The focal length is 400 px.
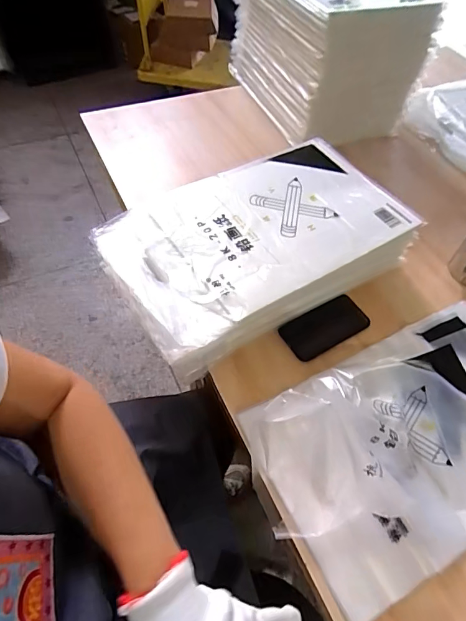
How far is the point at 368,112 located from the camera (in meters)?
0.970

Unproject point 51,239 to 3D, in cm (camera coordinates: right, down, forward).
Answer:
(-87.3, -33.5, 194.0)

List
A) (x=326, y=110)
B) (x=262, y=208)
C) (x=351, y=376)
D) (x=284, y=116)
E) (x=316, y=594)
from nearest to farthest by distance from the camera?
(x=316, y=594), (x=351, y=376), (x=262, y=208), (x=326, y=110), (x=284, y=116)

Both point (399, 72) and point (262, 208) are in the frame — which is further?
point (399, 72)

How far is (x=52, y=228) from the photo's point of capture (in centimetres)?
198.5

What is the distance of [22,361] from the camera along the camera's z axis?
0.357 meters

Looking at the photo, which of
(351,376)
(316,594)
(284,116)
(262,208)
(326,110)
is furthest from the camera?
(284,116)

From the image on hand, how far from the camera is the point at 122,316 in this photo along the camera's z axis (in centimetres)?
170.5

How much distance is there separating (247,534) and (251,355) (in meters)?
0.624

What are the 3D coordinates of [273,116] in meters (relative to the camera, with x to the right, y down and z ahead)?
(0.108, -0.513, 1.083)

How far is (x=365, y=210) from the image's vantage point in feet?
2.254

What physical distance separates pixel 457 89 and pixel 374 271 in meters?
0.753

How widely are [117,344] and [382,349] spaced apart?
1.195 metres

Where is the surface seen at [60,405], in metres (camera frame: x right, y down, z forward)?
(-0.152, 0.085, 0.348)

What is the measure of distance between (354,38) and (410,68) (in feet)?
0.589

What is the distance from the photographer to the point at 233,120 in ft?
3.570

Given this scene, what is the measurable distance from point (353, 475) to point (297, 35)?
2.936 ft

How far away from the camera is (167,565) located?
30.1cm

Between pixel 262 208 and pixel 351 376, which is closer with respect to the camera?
pixel 351 376

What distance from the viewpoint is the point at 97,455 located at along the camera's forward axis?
13.03 inches

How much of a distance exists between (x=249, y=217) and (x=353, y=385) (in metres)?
0.310

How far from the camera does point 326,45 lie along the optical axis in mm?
811

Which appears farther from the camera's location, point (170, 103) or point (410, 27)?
point (170, 103)
